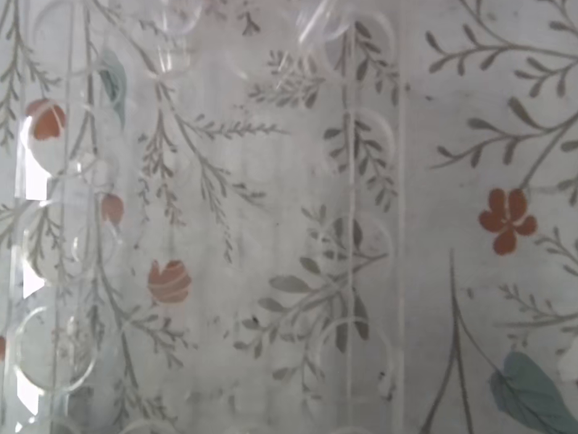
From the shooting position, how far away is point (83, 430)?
3.84 inches

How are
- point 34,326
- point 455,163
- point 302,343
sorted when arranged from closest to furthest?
point 34,326, point 302,343, point 455,163

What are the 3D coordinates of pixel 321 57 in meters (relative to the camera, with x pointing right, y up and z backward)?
(0.008, 0.046, -0.136)

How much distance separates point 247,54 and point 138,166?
0.047m

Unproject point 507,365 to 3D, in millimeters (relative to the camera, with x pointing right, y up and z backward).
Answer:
(61, -41, -136)

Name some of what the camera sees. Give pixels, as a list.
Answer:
- clear plastic rack (206, 194)

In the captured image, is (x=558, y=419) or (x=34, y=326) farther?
(x=558, y=419)

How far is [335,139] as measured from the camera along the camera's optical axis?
5.23 inches

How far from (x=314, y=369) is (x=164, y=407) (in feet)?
0.141

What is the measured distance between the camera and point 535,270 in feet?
0.473

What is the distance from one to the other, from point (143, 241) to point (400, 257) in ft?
0.249

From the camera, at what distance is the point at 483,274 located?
0.139m

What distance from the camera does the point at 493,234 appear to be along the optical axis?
142mm

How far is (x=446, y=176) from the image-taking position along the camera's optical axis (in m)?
0.141

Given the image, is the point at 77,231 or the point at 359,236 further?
the point at 359,236

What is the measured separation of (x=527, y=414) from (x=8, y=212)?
158mm

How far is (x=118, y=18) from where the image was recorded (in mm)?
119

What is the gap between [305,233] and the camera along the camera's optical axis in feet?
0.411
